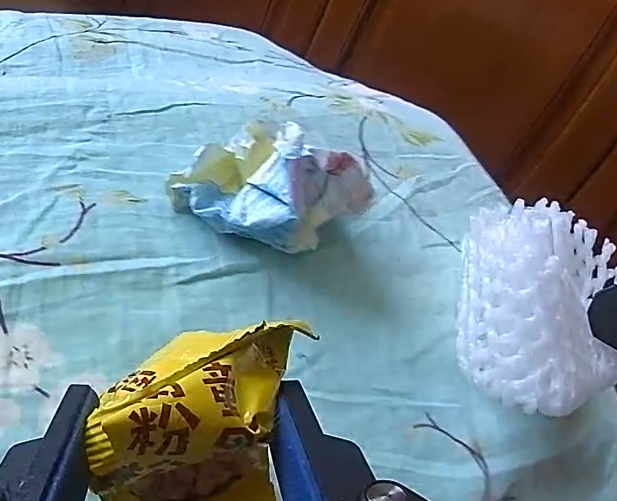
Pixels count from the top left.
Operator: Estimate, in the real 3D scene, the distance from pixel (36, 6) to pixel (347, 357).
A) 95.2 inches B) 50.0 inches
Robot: B) 50.0 inches
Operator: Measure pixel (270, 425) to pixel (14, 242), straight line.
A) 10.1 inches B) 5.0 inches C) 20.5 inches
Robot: B) 5.0 inches
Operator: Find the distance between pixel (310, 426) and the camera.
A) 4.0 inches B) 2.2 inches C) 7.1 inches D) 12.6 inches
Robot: A) 4.0 inches
